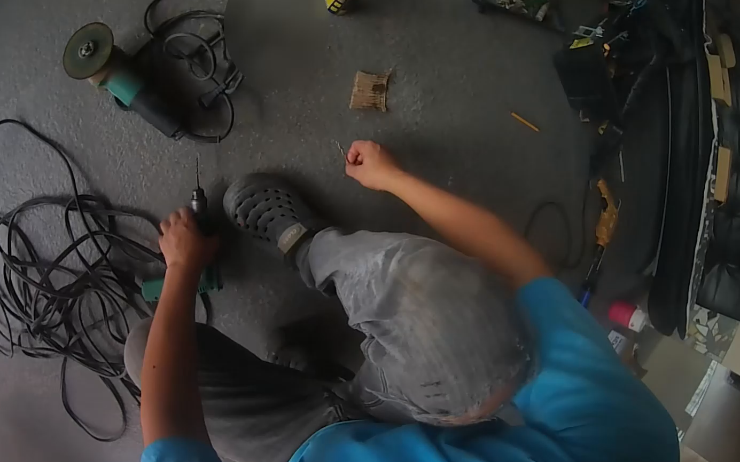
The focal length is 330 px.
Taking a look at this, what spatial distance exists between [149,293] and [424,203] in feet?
1.673

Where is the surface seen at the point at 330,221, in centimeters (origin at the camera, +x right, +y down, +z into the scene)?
(-7.5, -1.9, 62.7)

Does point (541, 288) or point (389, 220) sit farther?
point (389, 220)

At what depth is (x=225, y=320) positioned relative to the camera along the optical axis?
1.988ft

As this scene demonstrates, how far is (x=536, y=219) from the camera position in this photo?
2.955 feet

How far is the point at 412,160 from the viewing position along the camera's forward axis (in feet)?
2.252

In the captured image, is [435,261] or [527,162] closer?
[435,261]

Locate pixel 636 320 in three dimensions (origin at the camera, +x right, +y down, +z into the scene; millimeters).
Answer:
(1317, 430, 1175)

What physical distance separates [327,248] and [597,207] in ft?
3.619

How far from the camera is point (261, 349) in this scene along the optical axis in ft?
2.136

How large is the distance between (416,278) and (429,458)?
0.143 metres

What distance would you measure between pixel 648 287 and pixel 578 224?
3.094 feet

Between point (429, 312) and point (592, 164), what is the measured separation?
1093 millimetres

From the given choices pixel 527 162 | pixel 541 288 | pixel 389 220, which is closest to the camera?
pixel 541 288

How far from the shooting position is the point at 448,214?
40.1 cm

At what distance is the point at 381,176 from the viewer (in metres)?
0.493

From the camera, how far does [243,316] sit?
0.624 metres

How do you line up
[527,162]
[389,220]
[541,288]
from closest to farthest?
1. [541,288]
2. [389,220]
3. [527,162]

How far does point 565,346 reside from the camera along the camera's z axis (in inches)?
8.34

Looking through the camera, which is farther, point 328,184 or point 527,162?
point 527,162

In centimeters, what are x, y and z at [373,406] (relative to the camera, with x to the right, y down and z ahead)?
(0.3, 21.5, 36.0)

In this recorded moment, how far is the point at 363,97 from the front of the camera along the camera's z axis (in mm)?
598

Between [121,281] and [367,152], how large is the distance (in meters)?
0.518
